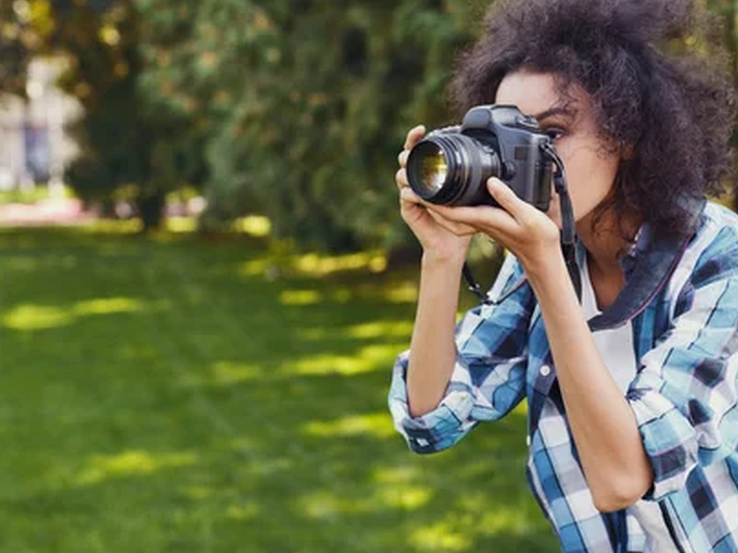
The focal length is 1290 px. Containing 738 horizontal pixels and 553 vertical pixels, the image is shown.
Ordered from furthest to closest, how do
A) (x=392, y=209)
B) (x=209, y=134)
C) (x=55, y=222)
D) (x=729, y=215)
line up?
1. (x=55, y=222)
2. (x=209, y=134)
3. (x=392, y=209)
4. (x=729, y=215)

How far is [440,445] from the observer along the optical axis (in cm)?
201

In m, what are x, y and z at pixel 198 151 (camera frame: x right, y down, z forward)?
(-2.43, -1.79, 18.42)

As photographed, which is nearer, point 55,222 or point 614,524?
point 614,524

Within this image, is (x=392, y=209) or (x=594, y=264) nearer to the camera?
(x=594, y=264)

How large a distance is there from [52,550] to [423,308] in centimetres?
340

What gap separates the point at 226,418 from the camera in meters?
7.36

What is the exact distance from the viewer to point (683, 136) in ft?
5.91

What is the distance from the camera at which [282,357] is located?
944cm

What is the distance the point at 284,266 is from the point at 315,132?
596 centimetres

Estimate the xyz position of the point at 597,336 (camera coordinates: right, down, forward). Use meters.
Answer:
(0.34, 0.09, 1.92)

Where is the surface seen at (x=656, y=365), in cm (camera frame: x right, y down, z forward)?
(37, 11, 165)

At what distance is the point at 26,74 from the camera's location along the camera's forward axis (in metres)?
22.9

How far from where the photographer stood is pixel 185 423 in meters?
7.20

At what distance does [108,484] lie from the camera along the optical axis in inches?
232

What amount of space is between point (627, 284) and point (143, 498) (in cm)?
420

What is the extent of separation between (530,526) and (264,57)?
5.77m

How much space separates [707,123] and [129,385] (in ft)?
22.3

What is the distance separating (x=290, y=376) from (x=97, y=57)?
46.9 feet

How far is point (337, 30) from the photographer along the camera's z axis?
9.59 metres

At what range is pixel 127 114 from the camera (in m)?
21.2

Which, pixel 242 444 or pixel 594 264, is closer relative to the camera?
pixel 594 264

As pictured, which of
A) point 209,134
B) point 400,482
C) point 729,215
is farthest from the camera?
point 209,134
